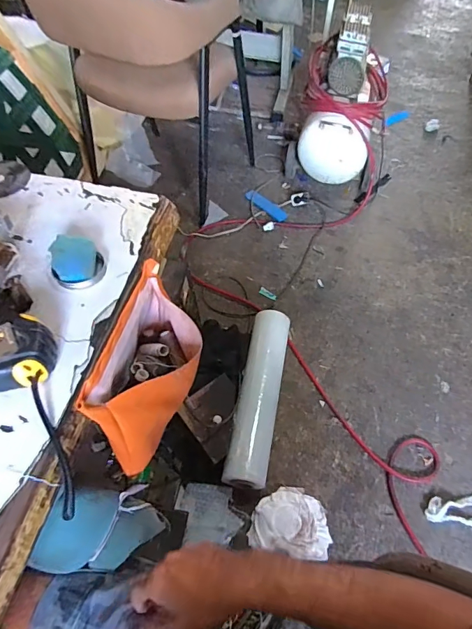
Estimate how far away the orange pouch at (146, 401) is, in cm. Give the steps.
Opposite edges: (150, 259), (127, 476)
Physical size: about 27.3 cm
Size in the image = sqrt((150 - 127)^2 + (476 - 259)^2) = 218 px
Focal length: about 410 px
Distance = focal length * physical size / size in the image = 410 * 27.3 / 218 = 51.3 cm
